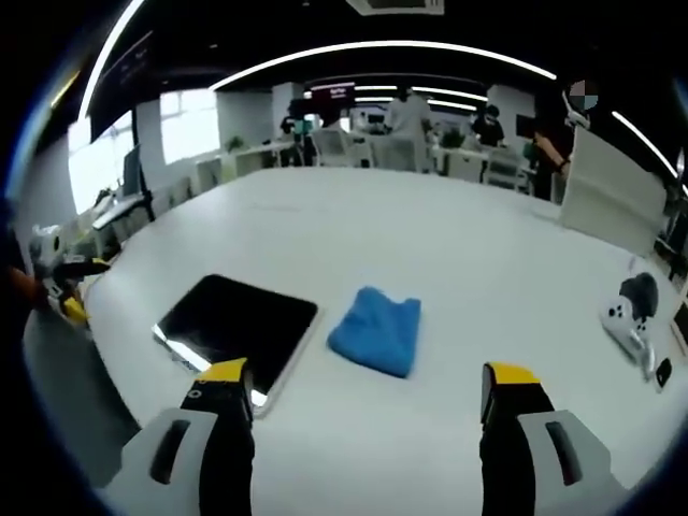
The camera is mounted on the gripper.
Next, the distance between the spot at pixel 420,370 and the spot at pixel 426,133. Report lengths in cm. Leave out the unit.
245.6
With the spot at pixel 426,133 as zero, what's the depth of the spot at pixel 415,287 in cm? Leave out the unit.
-172.3
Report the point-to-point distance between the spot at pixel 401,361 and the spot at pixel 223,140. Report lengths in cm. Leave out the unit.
617.2
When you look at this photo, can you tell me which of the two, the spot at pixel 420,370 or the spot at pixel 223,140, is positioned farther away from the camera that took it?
spot at pixel 223,140
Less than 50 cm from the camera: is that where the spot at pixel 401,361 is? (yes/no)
yes
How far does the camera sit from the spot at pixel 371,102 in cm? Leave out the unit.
525.9
